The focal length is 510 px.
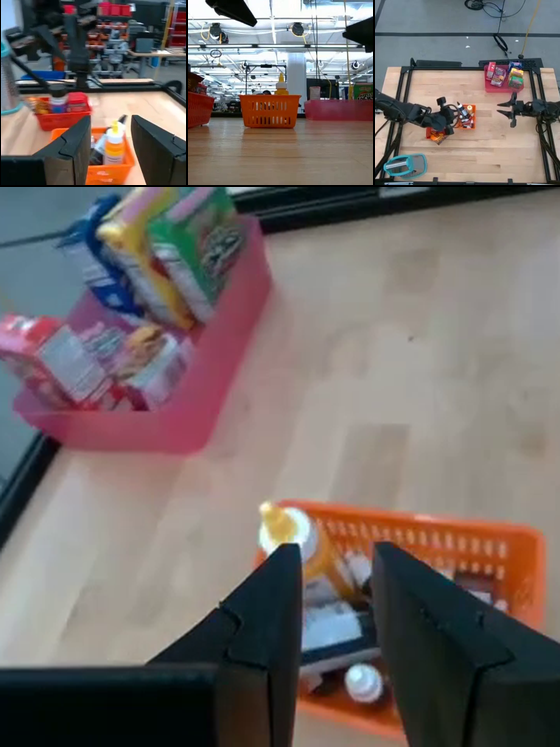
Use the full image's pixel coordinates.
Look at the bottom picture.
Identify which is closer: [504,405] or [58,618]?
[504,405]

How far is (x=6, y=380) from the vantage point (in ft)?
7.646

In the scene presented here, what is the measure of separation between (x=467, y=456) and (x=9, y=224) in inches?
160.71

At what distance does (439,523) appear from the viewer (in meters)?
0.270

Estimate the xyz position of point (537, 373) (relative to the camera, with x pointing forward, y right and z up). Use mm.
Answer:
(368, 190, 69)

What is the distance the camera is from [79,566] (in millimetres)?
416

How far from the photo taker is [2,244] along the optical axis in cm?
334.7

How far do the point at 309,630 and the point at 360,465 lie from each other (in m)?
0.152

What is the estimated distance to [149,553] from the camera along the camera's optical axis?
399 mm

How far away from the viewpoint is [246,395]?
461 millimetres

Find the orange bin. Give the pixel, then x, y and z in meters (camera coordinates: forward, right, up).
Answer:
(467,560), at (0.286, 0.107, -0.054)

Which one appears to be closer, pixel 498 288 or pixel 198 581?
pixel 198 581

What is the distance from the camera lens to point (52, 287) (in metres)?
2.729

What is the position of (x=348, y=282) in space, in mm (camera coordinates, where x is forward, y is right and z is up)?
(501, 67, 183)

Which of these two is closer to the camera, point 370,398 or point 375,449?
point 375,449

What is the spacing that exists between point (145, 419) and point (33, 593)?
17.5 cm

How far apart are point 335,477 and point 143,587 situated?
6.59 inches

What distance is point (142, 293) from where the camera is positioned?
1.694ft
